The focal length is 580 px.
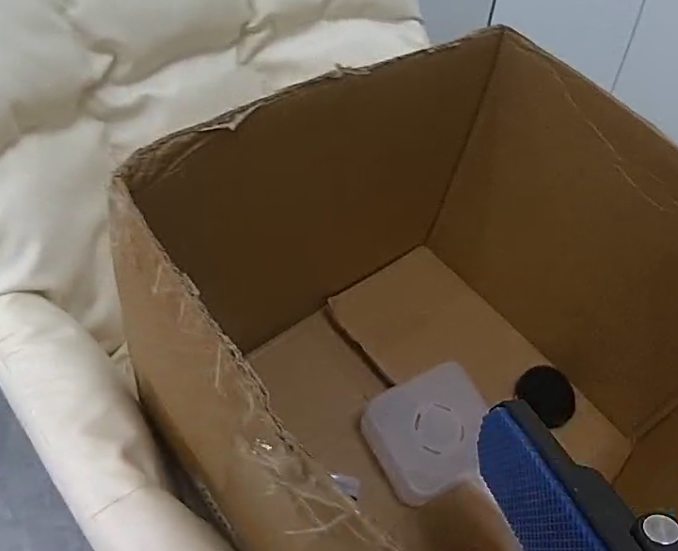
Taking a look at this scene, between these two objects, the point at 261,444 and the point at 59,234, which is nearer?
the point at 261,444

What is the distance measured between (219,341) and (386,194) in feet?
0.814

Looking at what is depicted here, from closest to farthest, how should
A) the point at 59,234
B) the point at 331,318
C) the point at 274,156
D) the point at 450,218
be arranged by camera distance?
the point at 274,156 → the point at 59,234 → the point at 331,318 → the point at 450,218

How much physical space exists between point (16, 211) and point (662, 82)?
144.0 cm

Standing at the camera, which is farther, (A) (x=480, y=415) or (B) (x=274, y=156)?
(A) (x=480, y=415)

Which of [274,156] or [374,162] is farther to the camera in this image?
[374,162]

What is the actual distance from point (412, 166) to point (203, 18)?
206 millimetres

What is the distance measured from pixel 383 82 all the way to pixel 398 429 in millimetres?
213

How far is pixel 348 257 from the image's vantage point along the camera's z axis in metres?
0.420

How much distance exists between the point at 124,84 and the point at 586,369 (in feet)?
1.402

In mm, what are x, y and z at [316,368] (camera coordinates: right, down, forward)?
(-15, 67, 414)

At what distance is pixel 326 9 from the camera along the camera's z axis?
1.571ft

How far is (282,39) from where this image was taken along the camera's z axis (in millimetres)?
488

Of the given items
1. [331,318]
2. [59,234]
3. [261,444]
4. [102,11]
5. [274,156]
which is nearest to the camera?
[261,444]

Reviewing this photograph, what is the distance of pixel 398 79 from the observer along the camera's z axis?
0.312m

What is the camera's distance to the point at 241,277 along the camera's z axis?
332 millimetres

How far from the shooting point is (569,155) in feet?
1.220

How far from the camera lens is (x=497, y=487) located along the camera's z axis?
106mm

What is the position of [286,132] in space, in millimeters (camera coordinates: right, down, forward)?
(-25, -69, 273)

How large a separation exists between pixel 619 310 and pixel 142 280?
33.7cm

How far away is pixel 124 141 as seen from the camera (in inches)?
16.00

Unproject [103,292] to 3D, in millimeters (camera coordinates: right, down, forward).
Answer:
(-154, 13, 359)

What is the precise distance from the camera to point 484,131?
41.4cm
